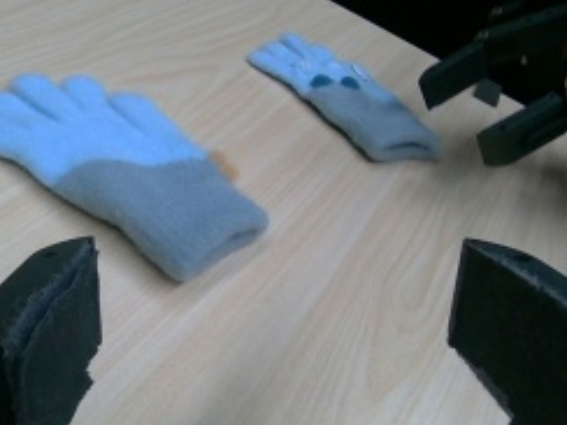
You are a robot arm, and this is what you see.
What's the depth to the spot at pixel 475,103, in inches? 16.5 in.
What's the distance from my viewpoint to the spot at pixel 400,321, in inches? 8.6 in.
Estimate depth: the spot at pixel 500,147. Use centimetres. 26.4 cm.
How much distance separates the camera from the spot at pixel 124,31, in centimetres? 31.1 cm.
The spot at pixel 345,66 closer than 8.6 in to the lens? No.
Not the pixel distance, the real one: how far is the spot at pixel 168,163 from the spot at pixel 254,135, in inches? 2.9 in.
